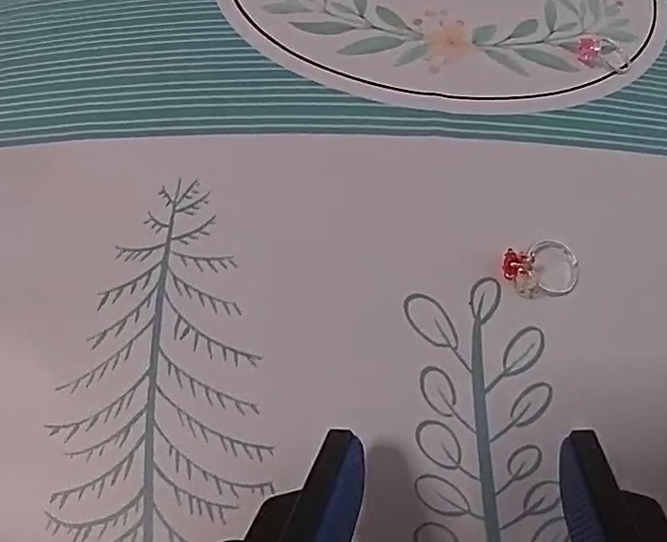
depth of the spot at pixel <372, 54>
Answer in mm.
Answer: 196
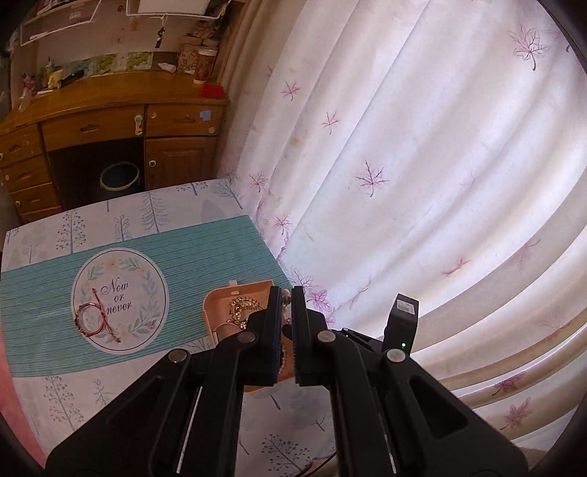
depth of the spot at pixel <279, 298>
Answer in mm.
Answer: 110
